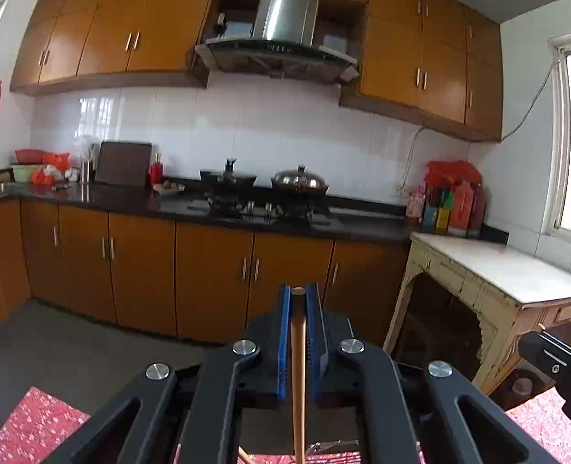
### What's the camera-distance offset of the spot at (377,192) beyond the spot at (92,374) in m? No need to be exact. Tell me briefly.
0.9 meters more distance.

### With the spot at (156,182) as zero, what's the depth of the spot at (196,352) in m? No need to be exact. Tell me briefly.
My estimate is -0.3 meters.

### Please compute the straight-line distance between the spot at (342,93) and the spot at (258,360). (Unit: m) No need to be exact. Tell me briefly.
About 1.8 meters.

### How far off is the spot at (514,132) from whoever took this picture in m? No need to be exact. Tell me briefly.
Approximately 1.3 meters.

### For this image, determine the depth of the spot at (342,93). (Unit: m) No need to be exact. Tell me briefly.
It's roughly 1.6 meters from the lens.

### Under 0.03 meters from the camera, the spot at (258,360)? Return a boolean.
false

